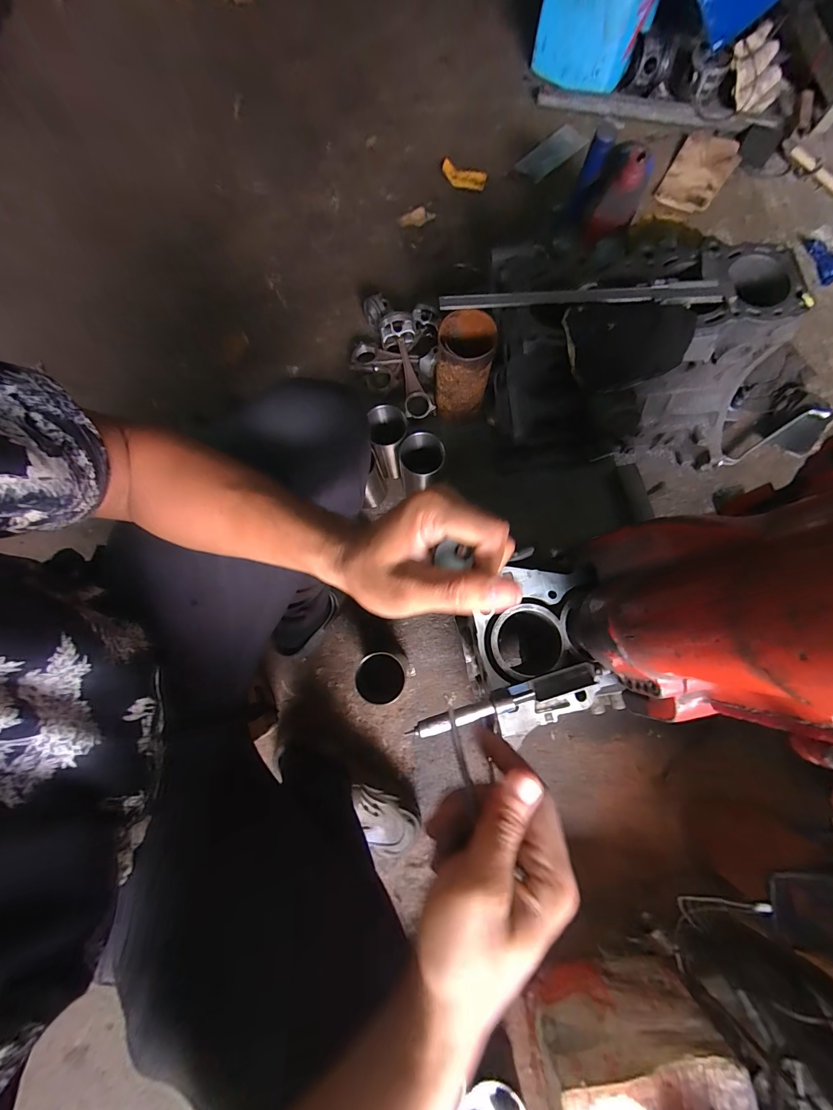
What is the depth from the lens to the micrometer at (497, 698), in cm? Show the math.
Edge pixels: (412, 733), (598, 671)
Actual size across the view ~ 21.2 cm
Size in the image = sqrt((598 - 412)**2 + (733 - 671)**2) = 196 px
Focal length ~ 390 px
Distance from the camera = focal length * actual size / size in the image = 390 * 21.2 / 196 = 42.2 cm
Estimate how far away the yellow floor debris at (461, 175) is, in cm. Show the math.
Edge pixels: (440, 166), (486, 184)
Actual size across the view ~ 11.5 cm
Size in the image = sqrt((486 - 440)**2 + (184 - 166)**2) = 49 px
Distance from the camera = focal length * actual size / size in the image = 390 * 11.5 / 49 = 91.5 cm
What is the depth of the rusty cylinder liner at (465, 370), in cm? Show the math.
Edge pixels: (470, 309), (460, 418)
Actual size across the view ~ 20.3 cm
Size in the image = sqrt((470 - 460)**2 + (418 - 309)**2) = 109 px
Distance from the camera = focal length * actual size / size in the image = 390 * 20.3 / 109 = 72.6 cm
